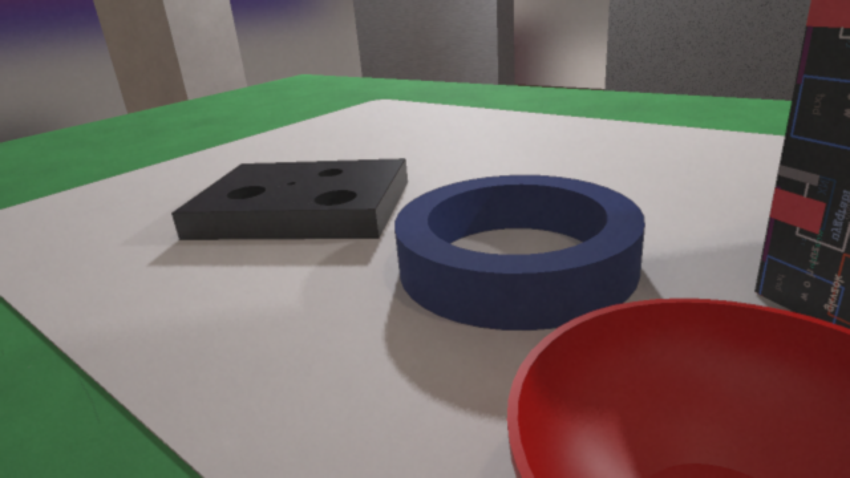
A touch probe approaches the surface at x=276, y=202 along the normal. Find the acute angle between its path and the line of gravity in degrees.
0°
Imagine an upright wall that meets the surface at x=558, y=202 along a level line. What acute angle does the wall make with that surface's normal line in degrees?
90°
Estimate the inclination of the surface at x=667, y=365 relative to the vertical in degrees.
36°
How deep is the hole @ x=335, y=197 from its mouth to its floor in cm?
0.8 cm
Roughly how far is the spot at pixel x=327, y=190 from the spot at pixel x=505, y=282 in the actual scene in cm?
14.7 cm
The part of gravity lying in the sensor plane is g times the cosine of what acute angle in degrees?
25°
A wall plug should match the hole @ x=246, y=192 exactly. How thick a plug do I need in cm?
2.2 cm
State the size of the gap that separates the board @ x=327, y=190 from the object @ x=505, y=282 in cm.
2.2 cm
